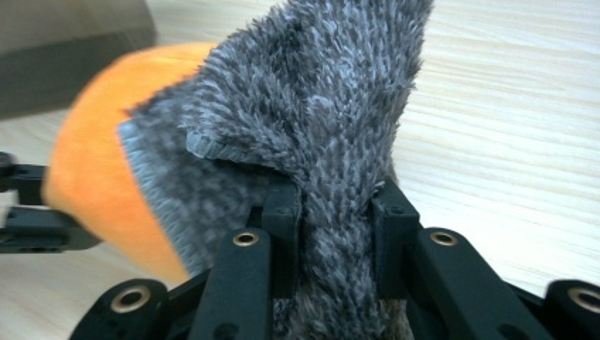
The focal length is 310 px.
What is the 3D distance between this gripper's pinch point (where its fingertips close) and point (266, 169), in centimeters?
2.6

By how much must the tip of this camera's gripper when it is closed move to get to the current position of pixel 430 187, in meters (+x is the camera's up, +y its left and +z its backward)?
(-0.003, -0.077, -0.087)

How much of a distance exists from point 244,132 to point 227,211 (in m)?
0.03

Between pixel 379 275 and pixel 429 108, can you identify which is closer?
pixel 379 275

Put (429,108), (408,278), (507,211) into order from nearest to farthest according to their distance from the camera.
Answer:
(408,278) → (507,211) → (429,108)

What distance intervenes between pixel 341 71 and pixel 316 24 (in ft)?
0.06

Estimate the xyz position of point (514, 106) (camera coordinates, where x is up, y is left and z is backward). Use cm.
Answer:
(4.9, -16.4, -23.2)

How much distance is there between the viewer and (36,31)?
1.085 ft

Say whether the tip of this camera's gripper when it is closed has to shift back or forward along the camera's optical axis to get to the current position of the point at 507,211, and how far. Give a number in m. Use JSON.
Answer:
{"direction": "forward", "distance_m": 0.072}

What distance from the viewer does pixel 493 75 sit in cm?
25.3

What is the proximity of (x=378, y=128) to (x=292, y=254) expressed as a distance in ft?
0.14

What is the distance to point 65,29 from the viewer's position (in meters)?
0.33

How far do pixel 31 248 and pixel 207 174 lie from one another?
104 millimetres

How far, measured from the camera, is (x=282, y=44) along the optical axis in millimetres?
93

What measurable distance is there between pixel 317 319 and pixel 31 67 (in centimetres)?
41.2

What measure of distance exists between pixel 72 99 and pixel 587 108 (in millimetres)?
432

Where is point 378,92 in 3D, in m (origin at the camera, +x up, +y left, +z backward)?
(0.022, -0.022, -0.085)

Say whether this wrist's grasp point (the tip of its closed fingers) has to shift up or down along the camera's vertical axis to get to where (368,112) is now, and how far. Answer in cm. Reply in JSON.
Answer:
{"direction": "up", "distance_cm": 2.4}

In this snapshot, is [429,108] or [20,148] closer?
[429,108]

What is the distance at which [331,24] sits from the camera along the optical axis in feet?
0.29

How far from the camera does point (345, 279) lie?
77 millimetres

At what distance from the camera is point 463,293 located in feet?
0.18

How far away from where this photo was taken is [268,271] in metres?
0.06

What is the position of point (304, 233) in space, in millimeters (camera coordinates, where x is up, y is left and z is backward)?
(-17, -2, -83)

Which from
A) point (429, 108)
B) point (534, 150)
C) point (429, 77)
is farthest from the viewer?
point (429, 77)

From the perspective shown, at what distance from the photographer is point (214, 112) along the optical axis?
85mm
